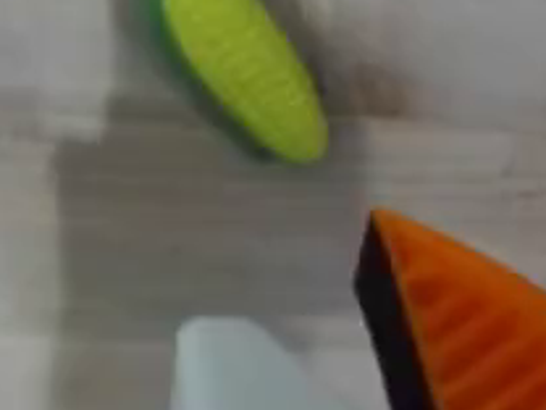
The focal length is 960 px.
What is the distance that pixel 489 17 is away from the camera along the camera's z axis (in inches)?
14.42

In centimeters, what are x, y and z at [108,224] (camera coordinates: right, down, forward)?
(-5.9, 0.7, 34.1)

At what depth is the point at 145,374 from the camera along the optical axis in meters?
0.35

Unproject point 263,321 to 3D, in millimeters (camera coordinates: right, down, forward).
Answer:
(-4, 44, 360)

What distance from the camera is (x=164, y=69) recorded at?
340mm

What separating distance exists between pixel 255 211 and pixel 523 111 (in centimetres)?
10.6

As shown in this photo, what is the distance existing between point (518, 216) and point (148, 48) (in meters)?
0.15

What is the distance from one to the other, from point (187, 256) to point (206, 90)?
6.0 centimetres

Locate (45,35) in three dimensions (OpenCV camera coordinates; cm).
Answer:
(-7.9, -5.9, 32.8)

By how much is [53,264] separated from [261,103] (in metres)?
0.09

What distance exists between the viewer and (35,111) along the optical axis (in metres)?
0.33

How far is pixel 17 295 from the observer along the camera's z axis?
1.103ft

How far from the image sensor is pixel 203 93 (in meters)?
0.34

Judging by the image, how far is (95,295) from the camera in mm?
343

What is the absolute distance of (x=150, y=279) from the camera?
34.8 cm

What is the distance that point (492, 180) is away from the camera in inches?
14.75
